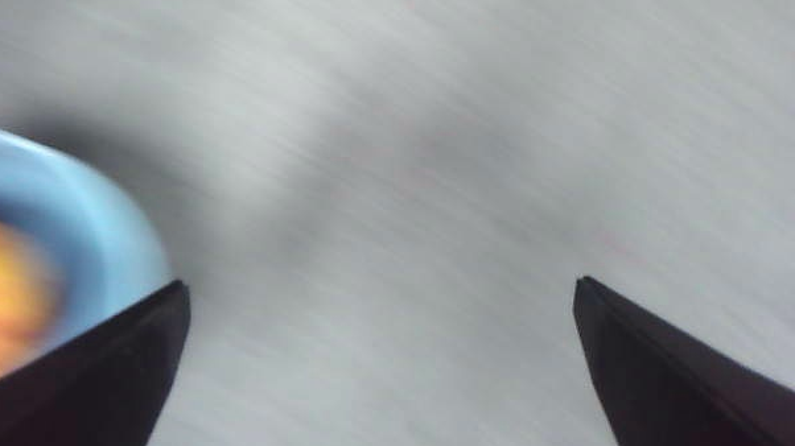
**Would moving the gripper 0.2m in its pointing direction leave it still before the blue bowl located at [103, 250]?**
no

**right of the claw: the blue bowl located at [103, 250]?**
no

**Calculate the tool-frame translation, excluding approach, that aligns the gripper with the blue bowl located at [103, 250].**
0.109m to the left, 0.046m down

